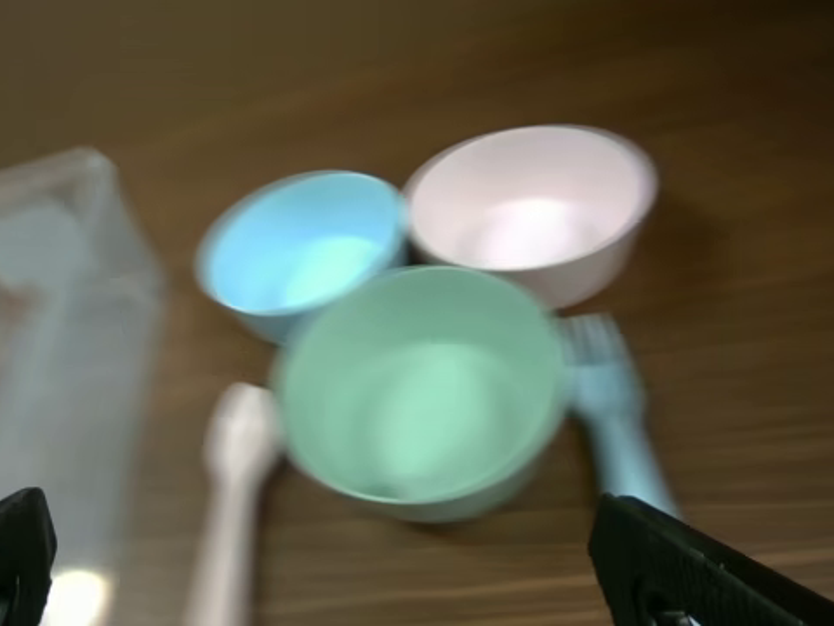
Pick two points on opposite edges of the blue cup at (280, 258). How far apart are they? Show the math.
Physical span ≈ 12.1 cm
Edges: (216, 302), (390, 186)
Apparent span = √((390 − 216)² + (302 − 186)²) = 209 px
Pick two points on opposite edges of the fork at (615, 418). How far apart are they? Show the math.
Physical span ≈ 2.4 cm
Edges: (587, 427), (642, 411)
Apparent span = √((642 − 587)² + (427 − 411)²) = 57 px
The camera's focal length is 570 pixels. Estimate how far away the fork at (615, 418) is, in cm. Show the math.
Depth = focal length × physical span ÷ apparent span = 570 × 2.4 ÷ 57 = 24.0 cm
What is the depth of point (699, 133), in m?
0.347
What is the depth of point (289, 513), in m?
0.258
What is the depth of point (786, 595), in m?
0.061
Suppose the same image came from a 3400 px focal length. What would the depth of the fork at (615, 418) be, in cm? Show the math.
Depth = focal length × physical span ÷ apparent span = 3400 × 2.4 ÷ 57 = 143.2 cm
